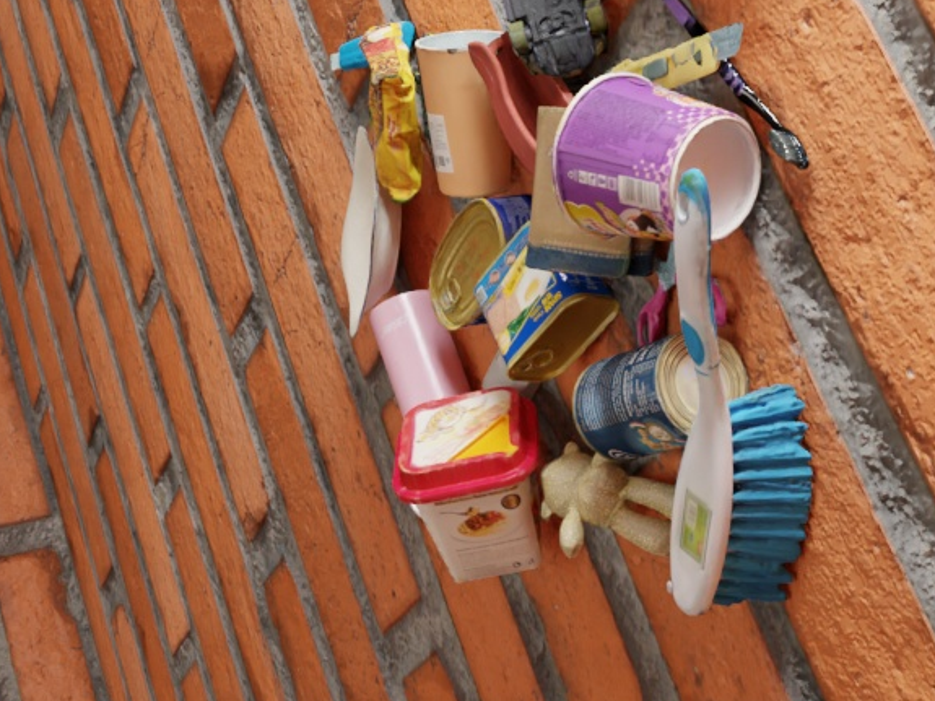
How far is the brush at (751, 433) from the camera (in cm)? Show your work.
Edges: (701, 169), (698, 614)
Physical size across the line of sight ≈ 27.4 cm
Size in the image = sqrt((701 - 698)^2 + (614 - 169)^2) = 445 px
Focal length ≈ 1490 px
Distance = focal length * physical size / size in the image = 1490 * 27.4 / 445 = 91.7 cm
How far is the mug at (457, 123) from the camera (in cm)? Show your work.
Edges: (459, 30), (474, 198)
Physical size across the line of sight ≈ 13.5 cm
Size in the image = sqrt((474 - 459)^2 + (198 - 30)^2) = 169 px
Distance = focal length * physical size / size in the image = 1490 * 13.5 / 169 = 119.0 cm
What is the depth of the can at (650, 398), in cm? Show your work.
Edges: (576, 427), (744, 366)
Physical size across the line of sight ≈ 12.1 cm
Size in the image = sqrt((744 - 576)^2 + (427 - 366)^2) = 179 px
Distance = focal length * physical size / size in the image = 1490 * 12.1 / 179 = 100.7 cm
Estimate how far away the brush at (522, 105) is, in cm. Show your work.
Edges: (469, 44), (532, 173)
Physical size across the line of sight ≈ 10.6 cm
Size in the image = sqrt((532 - 469)^2 + (173 - 44)^2) = 144 px
Distance = focal length * physical size / size in the image = 1490 * 10.6 / 144 = 109.7 cm
